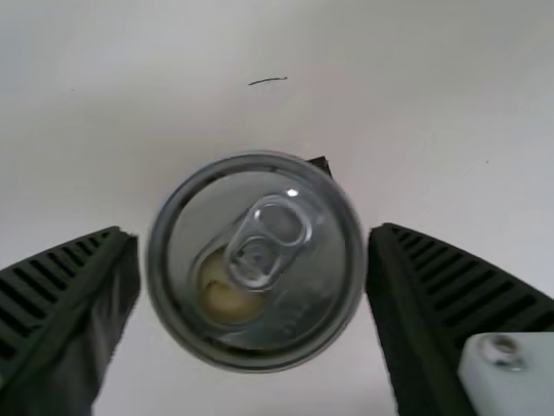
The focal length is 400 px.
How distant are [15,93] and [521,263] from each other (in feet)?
1.118

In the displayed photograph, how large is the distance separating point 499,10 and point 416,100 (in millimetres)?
78

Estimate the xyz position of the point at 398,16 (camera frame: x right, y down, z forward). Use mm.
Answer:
(77, -121, 250)

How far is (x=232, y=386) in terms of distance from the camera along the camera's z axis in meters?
0.252

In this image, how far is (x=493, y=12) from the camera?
0.248 meters

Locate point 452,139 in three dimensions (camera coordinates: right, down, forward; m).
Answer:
(0.110, -0.043, 0.248)

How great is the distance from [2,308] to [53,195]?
19.7cm

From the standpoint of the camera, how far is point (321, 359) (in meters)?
0.250

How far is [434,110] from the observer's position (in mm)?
249

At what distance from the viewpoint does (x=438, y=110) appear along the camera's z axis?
249 millimetres

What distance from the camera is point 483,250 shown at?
248mm

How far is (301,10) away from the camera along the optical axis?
0.252 meters

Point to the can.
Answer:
[257,263]

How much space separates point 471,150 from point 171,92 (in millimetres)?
193

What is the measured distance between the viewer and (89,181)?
0.256 m
